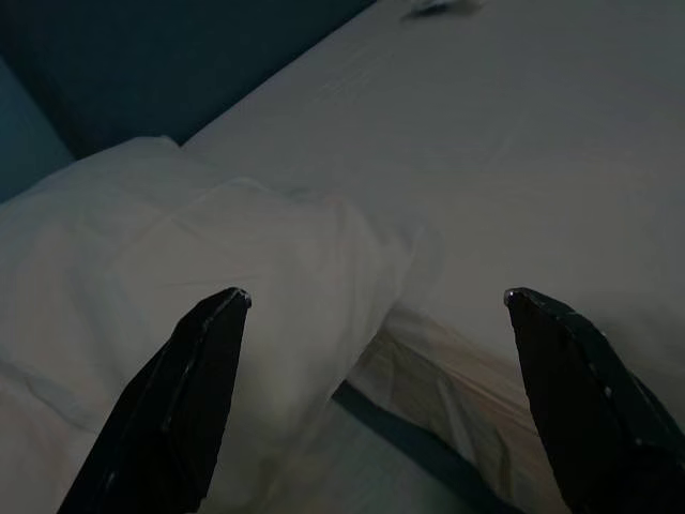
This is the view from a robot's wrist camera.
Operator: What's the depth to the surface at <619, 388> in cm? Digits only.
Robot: 7.3
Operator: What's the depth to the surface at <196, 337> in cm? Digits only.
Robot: 8.3
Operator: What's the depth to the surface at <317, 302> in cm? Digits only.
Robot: 33.0
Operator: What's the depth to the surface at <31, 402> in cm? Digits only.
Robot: 24.5
